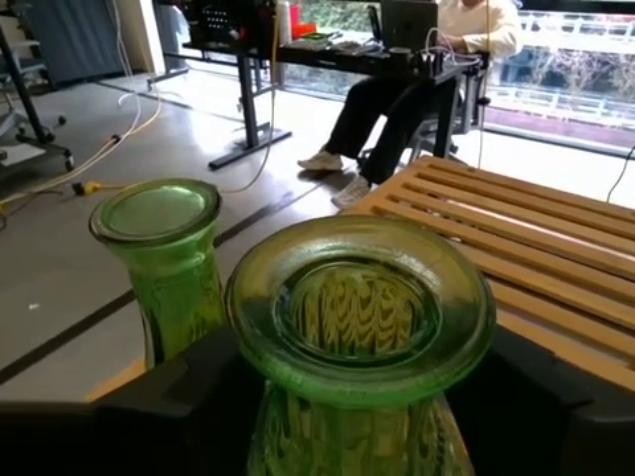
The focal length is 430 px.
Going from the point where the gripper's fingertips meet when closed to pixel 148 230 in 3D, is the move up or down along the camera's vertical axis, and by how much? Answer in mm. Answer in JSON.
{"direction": "up", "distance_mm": 22}

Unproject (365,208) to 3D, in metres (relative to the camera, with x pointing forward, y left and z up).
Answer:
(0.364, -0.041, 0.025)

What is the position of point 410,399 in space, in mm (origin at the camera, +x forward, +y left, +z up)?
(65, -14, -25)

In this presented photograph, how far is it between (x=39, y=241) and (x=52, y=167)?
1.002m

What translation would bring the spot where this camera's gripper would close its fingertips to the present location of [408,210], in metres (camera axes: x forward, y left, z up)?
(0.250, -0.067, 0.043)

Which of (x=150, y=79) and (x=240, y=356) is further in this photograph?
(x=150, y=79)

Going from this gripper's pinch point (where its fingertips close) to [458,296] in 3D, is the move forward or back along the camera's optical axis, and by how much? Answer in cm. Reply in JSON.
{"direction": "back", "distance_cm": 3.1}

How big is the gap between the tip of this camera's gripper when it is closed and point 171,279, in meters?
0.052

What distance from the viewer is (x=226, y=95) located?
4208 millimetres

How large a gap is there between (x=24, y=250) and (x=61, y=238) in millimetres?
172

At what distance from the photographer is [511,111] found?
3.137m

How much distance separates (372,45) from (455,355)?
214.7 cm

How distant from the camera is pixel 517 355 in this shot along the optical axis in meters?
0.075

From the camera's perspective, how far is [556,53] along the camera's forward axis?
2.819m

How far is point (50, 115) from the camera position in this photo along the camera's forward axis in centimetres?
377.9

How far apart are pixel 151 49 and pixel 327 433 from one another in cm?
531.4

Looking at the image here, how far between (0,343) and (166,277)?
6.236 feet

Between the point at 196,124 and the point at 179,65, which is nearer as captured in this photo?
the point at 196,124

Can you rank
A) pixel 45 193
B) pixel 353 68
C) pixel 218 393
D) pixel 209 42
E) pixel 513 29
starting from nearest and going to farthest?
pixel 218 393 < pixel 353 68 < pixel 513 29 < pixel 209 42 < pixel 45 193

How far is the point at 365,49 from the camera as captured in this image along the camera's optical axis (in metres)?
1.951

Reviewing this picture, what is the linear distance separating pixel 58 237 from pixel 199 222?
2.445 meters

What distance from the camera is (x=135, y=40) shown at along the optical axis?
15.151 feet

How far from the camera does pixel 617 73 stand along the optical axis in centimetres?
271.2

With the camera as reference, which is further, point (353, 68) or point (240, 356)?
point (353, 68)

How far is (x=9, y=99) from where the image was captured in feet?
11.189

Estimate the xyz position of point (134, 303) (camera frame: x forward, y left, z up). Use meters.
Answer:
(1.755, 0.761, -0.272)

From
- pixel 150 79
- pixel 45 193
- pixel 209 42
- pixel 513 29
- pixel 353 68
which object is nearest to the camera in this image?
pixel 353 68
